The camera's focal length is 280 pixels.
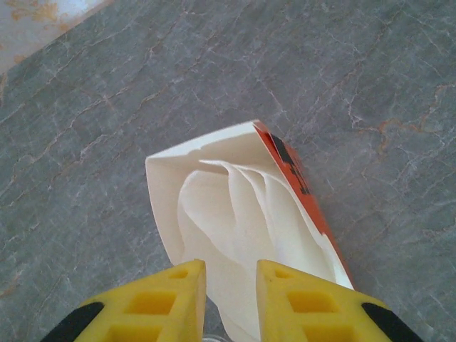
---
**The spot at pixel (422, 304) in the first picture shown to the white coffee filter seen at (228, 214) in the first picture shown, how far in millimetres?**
Approximately 166 mm

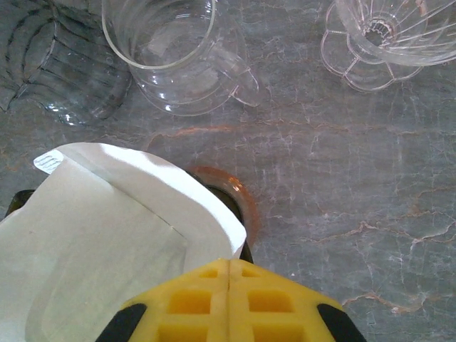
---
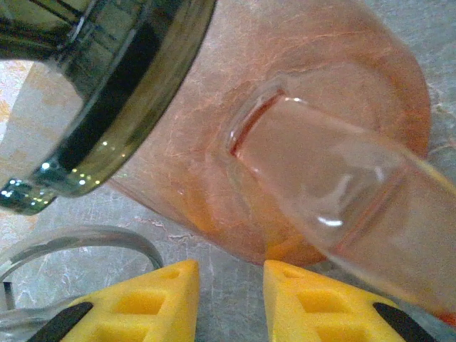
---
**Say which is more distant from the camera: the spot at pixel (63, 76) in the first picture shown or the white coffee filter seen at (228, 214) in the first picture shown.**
The spot at pixel (63, 76) in the first picture shown

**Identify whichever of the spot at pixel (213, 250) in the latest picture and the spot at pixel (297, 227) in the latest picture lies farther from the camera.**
The spot at pixel (213, 250) in the latest picture

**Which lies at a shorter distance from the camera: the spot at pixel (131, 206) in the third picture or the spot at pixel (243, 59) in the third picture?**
The spot at pixel (243, 59) in the third picture

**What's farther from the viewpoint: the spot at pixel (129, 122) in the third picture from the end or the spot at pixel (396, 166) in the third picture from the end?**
The spot at pixel (129, 122) in the third picture from the end

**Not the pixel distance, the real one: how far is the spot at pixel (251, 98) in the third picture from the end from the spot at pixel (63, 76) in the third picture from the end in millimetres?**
Approximately 224 mm

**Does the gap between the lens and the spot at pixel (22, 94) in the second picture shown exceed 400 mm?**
No

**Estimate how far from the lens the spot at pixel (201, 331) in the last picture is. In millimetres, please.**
Approximately 132 mm

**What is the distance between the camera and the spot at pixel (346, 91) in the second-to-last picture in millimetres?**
Approximately 259 mm

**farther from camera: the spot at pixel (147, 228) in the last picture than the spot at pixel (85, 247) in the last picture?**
No

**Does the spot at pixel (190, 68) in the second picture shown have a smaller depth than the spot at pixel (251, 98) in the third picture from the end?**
Yes

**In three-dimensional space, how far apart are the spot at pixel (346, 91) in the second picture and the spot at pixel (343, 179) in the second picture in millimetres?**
Approximately 83 mm

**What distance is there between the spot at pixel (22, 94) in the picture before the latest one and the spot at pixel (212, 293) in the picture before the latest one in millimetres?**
Approximately 212 mm

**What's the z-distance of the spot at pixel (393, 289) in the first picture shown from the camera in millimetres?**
Approximately 198 mm

